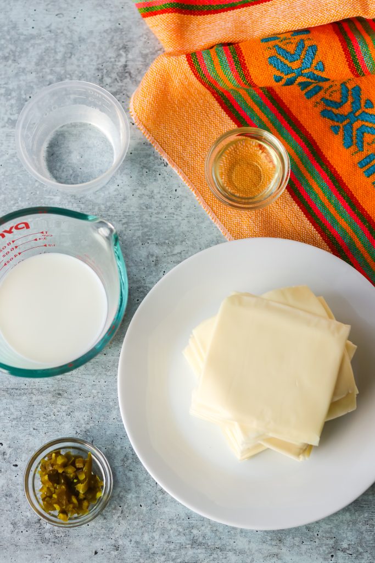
What's the actual width across the clear plastic container at (72, 137)? Tell me briefly. -> Around 3.1 in across.
Estimate the diced jalapeno at (68, 484)'s real width, not how big it looks in the image. Tell me briefly. -> 1.8 in or so.
How wide is the small glass bowl at (75, 450) from the gripper's point of view? Tell me briefly. -> Best guess: 2.4 in.
I'm wondering whether the oil in glass bowl at (247, 167) is less wide than 1 in. -> No
Do you know how wide the square cheese slice at (272, 368) is? Answer in a sentence. -> It's about 3.4 in across.
Hey, which is nearer the camera, the square cheese slice at (272, 368) or the clear plastic container at (72, 137)? Answer in a sentence. -> The square cheese slice is closer to the camera.
Tell me how far it is between the oil in glass bowl at (247, 167) and the diced jalapeno at (68, 484). Tell me briefly. -> Straight line: 9.9 in.
